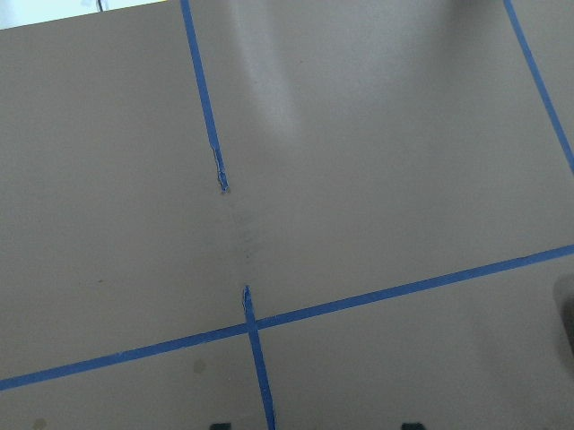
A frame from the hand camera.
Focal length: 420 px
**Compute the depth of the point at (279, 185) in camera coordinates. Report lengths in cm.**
approx. 46.5 centimetres

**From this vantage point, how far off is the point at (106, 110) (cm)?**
approx. 47.8 centimetres

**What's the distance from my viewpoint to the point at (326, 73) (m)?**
approx. 0.499 metres

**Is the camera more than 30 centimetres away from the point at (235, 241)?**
yes

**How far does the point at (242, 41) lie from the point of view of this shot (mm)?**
approx. 504 millimetres

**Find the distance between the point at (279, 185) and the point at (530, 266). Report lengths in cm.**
approx. 28.8 centimetres

